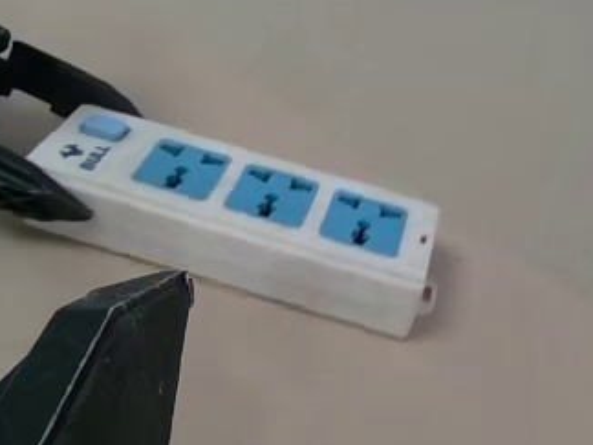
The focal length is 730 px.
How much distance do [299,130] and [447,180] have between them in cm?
8.7

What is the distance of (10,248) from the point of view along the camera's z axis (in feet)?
1.044

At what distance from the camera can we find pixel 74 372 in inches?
2.73

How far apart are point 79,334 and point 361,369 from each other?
23.0 centimetres

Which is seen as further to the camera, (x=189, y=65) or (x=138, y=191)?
(x=189, y=65)

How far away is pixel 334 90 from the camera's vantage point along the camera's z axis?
0.447 metres

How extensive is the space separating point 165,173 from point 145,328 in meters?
0.235

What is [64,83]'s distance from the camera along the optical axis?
0.357m

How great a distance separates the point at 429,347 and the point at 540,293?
0.232 ft

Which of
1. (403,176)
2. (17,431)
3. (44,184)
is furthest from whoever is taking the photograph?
(403,176)

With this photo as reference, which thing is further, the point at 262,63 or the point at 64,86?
the point at 262,63

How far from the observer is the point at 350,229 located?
30.7 cm

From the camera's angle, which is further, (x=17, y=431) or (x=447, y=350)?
(x=447, y=350)

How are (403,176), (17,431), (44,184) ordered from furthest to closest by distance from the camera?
1. (403,176)
2. (44,184)
3. (17,431)

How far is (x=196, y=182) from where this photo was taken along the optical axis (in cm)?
31.4

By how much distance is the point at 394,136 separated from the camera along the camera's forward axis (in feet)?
1.377

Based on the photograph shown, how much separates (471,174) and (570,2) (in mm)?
324

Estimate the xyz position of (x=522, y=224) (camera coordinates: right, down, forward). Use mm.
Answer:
(120, 1, 376)

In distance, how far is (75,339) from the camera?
0.074m

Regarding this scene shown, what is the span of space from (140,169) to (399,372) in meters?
0.139

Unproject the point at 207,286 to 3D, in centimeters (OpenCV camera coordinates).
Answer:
(-3.8, 2.8, 31.7)

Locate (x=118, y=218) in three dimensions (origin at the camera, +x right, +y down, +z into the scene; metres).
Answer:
(-0.074, -0.002, 0.308)

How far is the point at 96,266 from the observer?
318 millimetres
